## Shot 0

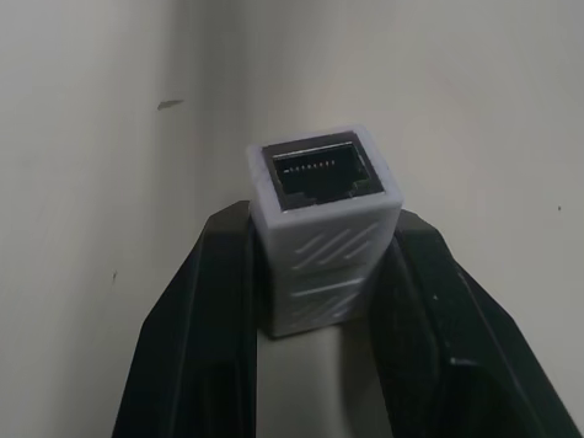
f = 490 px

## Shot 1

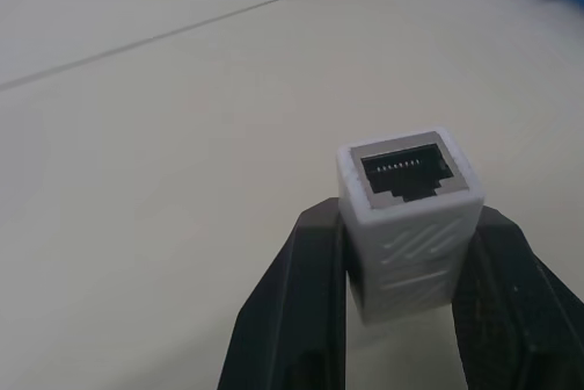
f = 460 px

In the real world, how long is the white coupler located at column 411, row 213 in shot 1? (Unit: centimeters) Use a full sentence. In real life, the white coupler located at column 411, row 213 in shot 1 is about 3.3 cm long.
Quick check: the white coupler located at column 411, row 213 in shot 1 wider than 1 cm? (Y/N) Y
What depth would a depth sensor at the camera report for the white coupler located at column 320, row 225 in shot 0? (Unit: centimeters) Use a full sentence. The distance from the camera to the white coupler located at column 320, row 225 in shot 0 comes out to 7.1 cm.
